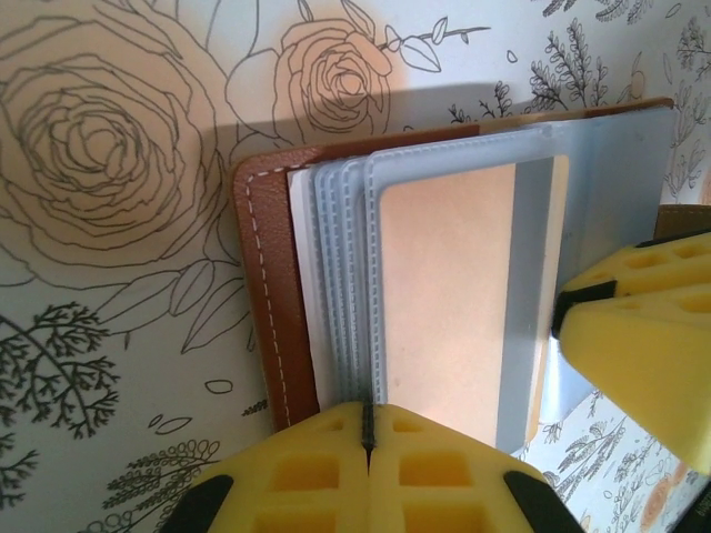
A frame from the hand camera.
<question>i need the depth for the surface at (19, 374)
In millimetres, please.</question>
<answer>64</answer>
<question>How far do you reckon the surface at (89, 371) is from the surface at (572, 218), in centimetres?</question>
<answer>11.6</answer>
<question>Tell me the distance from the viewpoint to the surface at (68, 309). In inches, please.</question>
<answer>2.6</answer>
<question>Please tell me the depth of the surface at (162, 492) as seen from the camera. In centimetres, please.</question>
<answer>8.1</answer>
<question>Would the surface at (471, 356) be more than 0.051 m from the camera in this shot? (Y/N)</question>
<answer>Y</answer>
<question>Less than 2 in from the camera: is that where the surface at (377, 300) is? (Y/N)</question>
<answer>N</answer>
